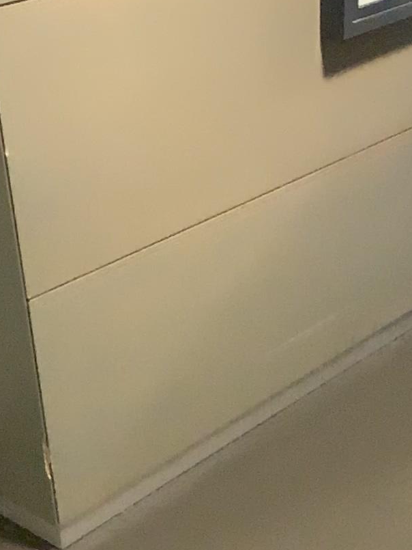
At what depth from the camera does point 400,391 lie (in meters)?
2.65

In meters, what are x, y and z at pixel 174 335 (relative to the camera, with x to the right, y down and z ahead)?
(-0.06, 0.12, 2.25)

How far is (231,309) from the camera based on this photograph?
2351 millimetres

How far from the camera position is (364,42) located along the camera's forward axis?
92.9 inches

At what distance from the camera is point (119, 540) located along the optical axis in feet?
7.29

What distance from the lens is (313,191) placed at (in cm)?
243

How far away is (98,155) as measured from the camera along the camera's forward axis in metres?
1.95

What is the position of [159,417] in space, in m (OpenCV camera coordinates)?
(-0.10, 0.30, 2.29)

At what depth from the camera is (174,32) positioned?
2004 millimetres

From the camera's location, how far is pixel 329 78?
235 centimetres

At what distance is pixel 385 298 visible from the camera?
2.77 m

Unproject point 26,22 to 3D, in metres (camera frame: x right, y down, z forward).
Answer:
(-0.29, -0.40, 1.76)
